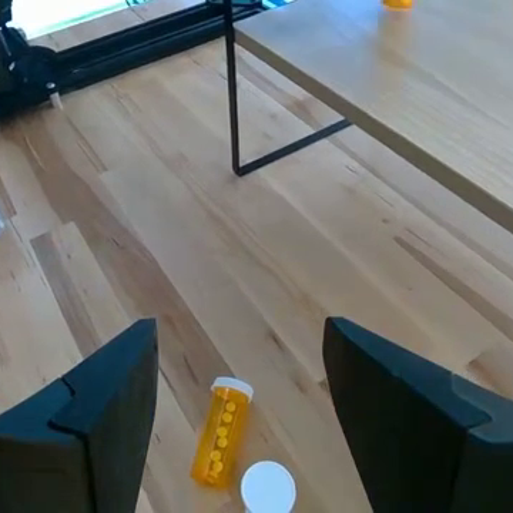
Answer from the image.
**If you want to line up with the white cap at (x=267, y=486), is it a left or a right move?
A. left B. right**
B. right

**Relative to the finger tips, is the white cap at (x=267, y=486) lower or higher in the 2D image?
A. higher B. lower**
B. lower

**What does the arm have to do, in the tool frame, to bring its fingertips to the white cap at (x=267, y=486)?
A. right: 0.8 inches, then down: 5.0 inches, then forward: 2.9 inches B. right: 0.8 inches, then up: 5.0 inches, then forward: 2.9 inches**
A. right: 0.8 inches, then down: 5.0 inches, then forward: 2.9 inches

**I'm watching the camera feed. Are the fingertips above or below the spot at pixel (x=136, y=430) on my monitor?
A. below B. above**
B. above

